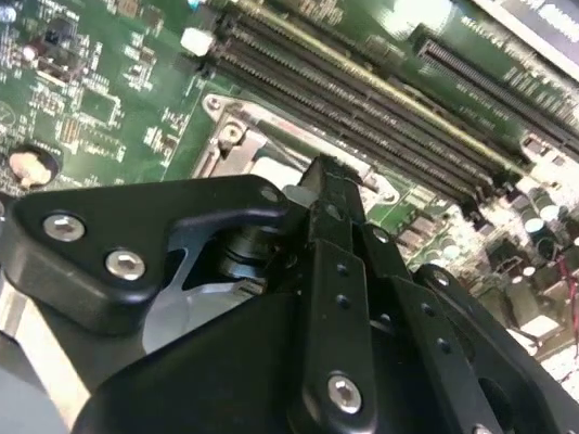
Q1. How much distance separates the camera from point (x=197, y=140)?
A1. 200 mm

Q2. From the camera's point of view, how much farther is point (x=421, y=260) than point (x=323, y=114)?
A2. 54 mm

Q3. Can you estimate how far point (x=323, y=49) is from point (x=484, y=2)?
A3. 83 mm

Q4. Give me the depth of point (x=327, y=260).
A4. 92 mm

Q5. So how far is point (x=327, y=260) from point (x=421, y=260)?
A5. 159 mm

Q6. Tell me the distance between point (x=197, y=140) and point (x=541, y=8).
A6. 148 mm

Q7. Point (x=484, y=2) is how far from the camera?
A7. 89 mm

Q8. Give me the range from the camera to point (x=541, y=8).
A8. 88 mm

